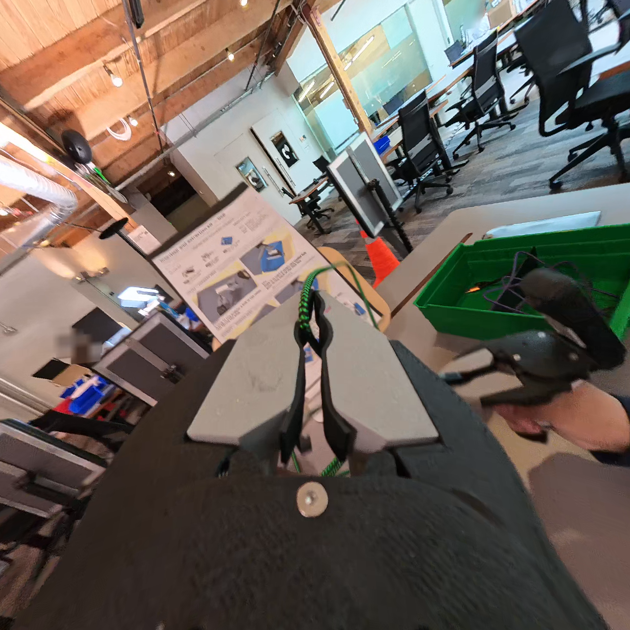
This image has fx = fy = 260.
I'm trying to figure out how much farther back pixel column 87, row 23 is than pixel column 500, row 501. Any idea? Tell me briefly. The extra depth of pixel column 87, row 23 over pixel column 500, row 501 is 9.0 feet.
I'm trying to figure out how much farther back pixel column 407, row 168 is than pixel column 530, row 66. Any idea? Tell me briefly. The extra depth of pixel column 407, row 168 over pixel column 530, row 66 is 4.4 feet.
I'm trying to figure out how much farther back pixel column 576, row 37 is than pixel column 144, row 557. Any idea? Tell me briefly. The extra depth of pixel column 576, row 37 over pixel column 144, row 557 is 5.1 feet.
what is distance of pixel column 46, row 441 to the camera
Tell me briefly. The z-distance from the camera to pixel column 46, row 441 is 2.5 feet.
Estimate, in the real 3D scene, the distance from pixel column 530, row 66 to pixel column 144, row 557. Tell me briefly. As the crow flies, pixel column 530, row 66 to pixel column 144, row 557 is 8.4 feet.
